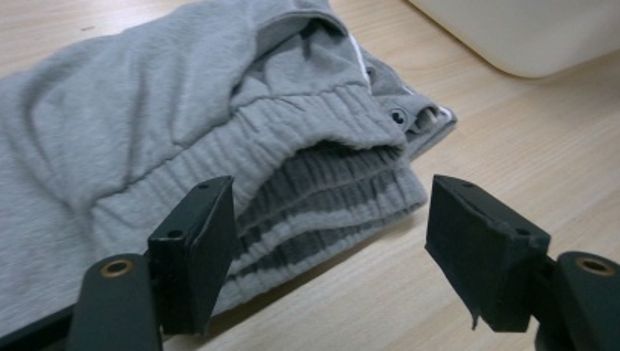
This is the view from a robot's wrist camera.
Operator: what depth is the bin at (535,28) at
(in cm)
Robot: 20.8cm
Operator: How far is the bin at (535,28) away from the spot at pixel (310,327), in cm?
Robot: 22.2cm
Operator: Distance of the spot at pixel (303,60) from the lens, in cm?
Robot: 18.8cm
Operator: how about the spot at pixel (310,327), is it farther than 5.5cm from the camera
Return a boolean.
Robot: true
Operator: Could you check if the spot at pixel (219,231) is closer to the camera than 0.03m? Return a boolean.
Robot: false
